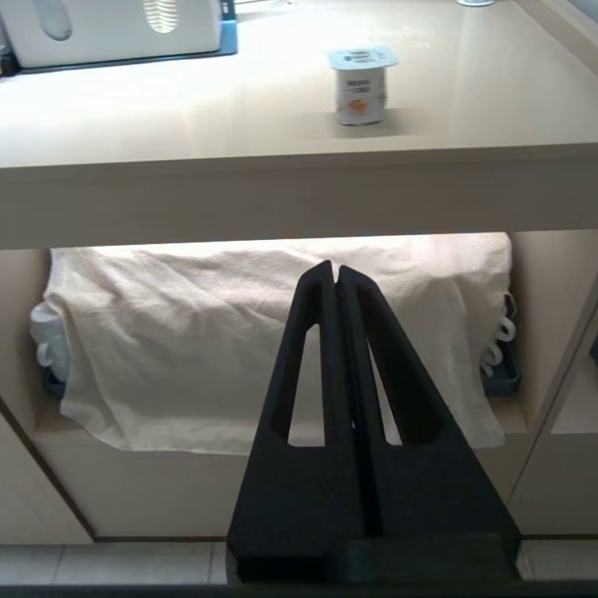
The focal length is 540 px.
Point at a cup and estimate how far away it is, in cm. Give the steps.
Position in the image: (362, 83)
Edges: (360, 47), (367, 123)
Size in pixels = sqrt((367 - 360)**2 + (123 - 47)**2) = 76 px
True size ~ 7.3 cm
Distance = focal length * true size / size in pixels = 540 * 7.3 / 76 = 51.9 cm
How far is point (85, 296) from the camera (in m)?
0.861
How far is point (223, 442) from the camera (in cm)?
87.2
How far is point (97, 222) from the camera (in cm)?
57.7
